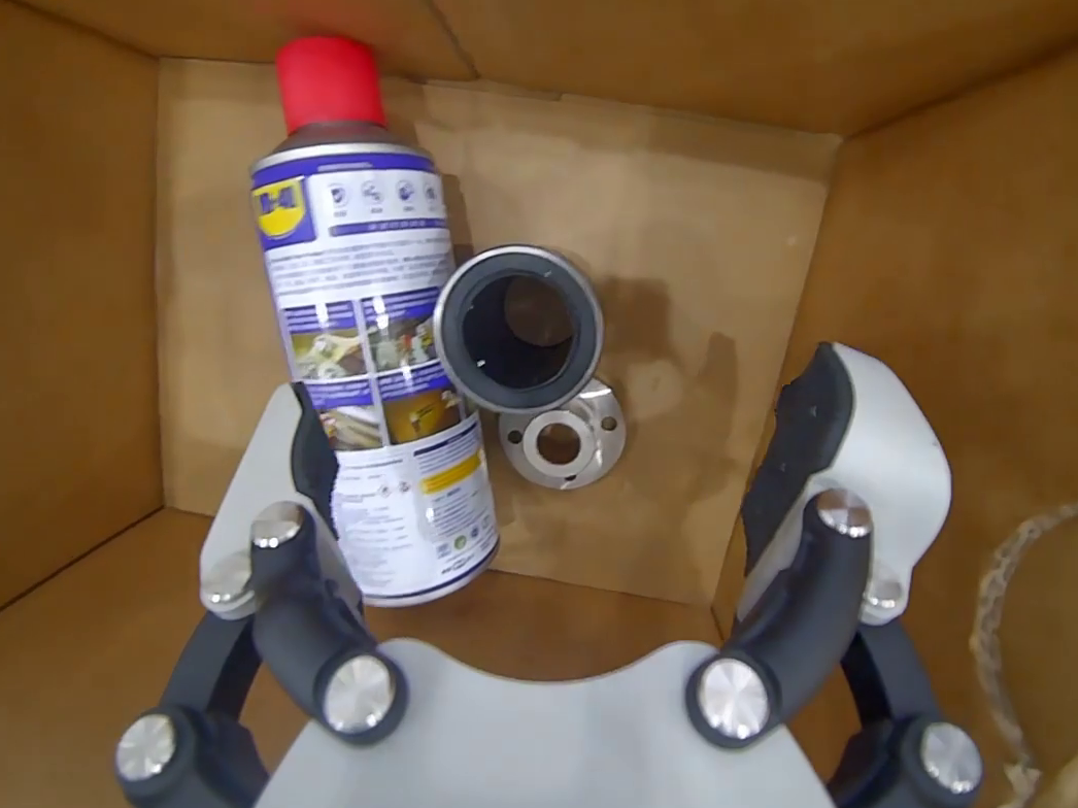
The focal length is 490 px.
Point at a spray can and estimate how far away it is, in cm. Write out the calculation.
Pixel: (369, 327)
Edge pixels: (317, 37), (423, 602)
Apparent span = √((423 − 317)² + (602 − 37)²) = 575 px
Real span ≈ 19.7 cm
Distance from the camera = focal length × real span / apparent span = 490 × 19.7 / 575 = 16.8 cm
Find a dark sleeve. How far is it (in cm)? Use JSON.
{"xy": [523, 331], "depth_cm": 21.5}
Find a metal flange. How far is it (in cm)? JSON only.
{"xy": [562, 440], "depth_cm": 21.5}
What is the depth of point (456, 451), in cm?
17.6
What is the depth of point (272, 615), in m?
0.07
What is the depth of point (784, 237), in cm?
20.0
